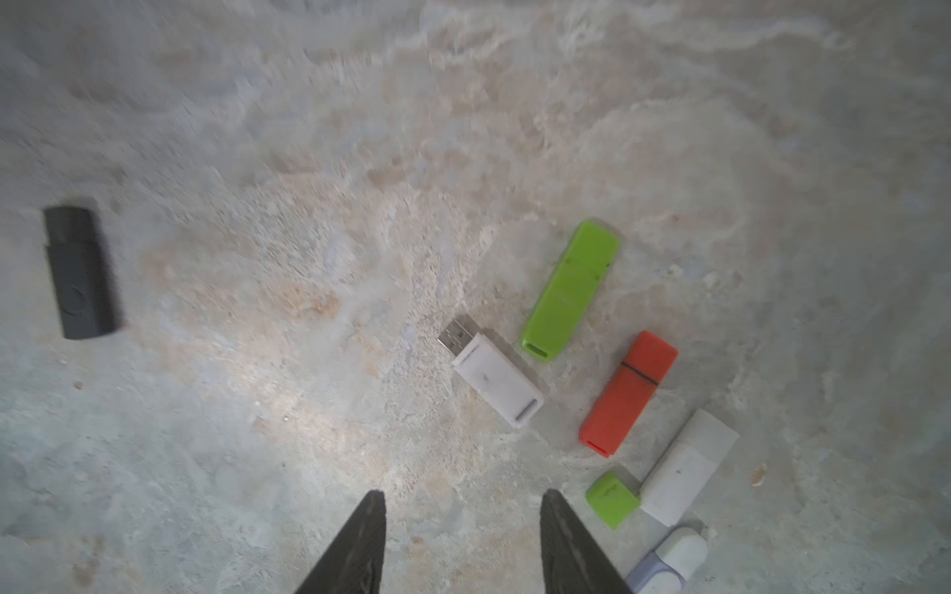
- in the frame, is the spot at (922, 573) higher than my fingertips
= no
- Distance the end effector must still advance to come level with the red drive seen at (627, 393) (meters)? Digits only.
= 0.059
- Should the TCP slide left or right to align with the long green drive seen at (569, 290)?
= right
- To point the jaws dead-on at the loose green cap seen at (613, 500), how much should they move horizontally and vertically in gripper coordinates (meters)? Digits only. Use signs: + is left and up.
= -0.070, -0.055
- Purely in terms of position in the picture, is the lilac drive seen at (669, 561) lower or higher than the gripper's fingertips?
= lower
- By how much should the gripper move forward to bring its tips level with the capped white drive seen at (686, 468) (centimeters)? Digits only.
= 4.7
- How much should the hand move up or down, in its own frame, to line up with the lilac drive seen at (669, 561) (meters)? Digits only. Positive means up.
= -0.082
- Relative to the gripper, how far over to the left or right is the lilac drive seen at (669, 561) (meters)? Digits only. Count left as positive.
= -0.099
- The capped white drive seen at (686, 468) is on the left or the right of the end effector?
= right
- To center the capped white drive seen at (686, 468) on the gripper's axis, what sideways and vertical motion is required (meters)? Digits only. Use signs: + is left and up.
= -0.104, -0.042
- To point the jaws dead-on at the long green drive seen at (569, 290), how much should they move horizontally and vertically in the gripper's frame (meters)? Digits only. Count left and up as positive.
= -0.046, 0.031
